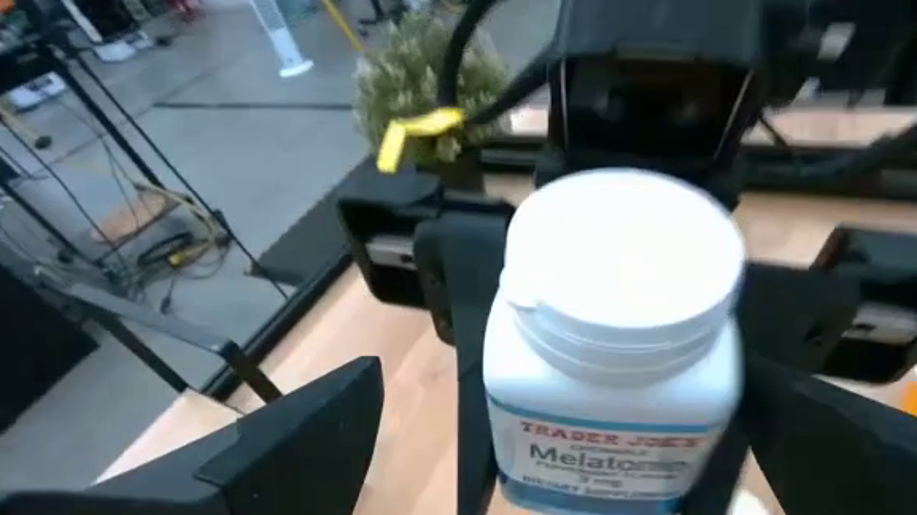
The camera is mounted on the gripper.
Operator: Could you tell me the width of the white cap at (625, 243)?
Robot: approx. 38 millimeters
Operator: Any idea how far the white cap at (625, 243) is from the white bottle at (611, 352)?
Robot: approx. 19 millimeters
